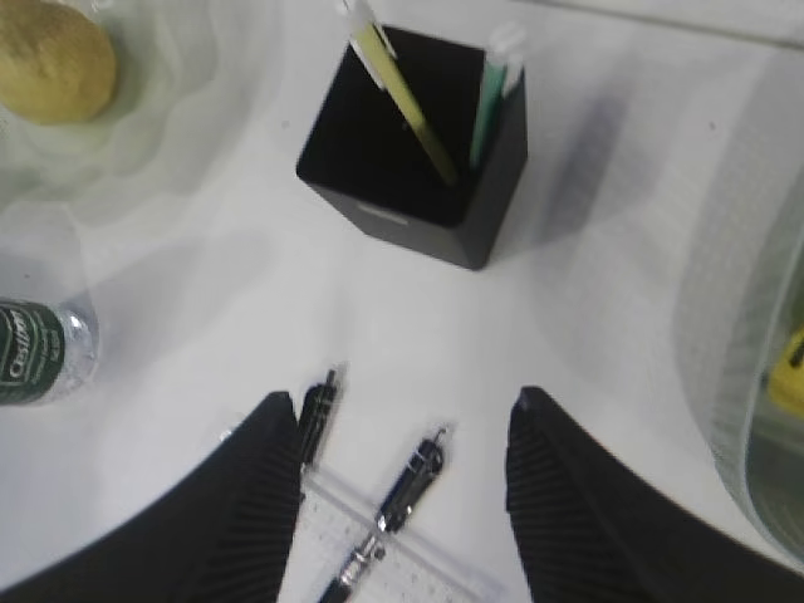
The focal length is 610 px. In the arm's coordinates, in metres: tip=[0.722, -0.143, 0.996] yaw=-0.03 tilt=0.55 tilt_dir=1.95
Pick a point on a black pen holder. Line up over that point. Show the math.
Black pen holder: at (364, 160)
Going straight down, the gripper lands at: (483, 351)
Error right in the picture ≈ -0.054 m
Error up in the picture ≈ 0.095 m
Picture right, in the arm's axes = (cos(yaw), sin(yaw)) = (cos(-0.03), sin(-0.03)) = (1.000, -0.030)
Picture up, in the arm's axes = (-sin(yaw), cos(yaw)) = (0.030, 1.000)
Move = error right × picture right + error up × picture up = -0.054 × (1.000, -0.030) + 0.095 × (0.030, 1.000) = (-0.051, 0.097) m
Goal = tip + move = (0.722, -0.143) + (-0.051, 0.097) = (0.671, -0.046) m
Length of the move = √((-0.051)² + 0.097²) = 0.110 m
Lined up to begin with (within 0.02 m)? 0.110 ≥ 0.02, so no
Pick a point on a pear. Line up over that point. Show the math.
Pear: at (57, 55)
Going straight down, the gripper lands at: (483, 351)
Error right in the picture ≈ -0.239 m
Error up in the picture ≈ 0.169 m
Picture right, in the arm's axes = (cos(yaw), sin(yaw)) = (cos(-0.03), sin(-0.03)) = (1.000, -0.030)
Picture up, in the arm's axes = (-sin(yaw), cos(yaw)) = (0.030, 1.000)
Move = error right × picture right + error up × picture up = -0.239 × (1.000, -0.030) + 0.169 × (0.030, 1.000) = (-0.234, 0.176) m
Goal = tip + move = (0.722, -0.143) + (-0.234, 0.176) = (0.488, 0.033) m
Length of the move = √((-0.234)² + 0.176²) = 0.293 m
Lined up to begin with (within 0.02 m)? 0.293 ≥ 0.02, so no
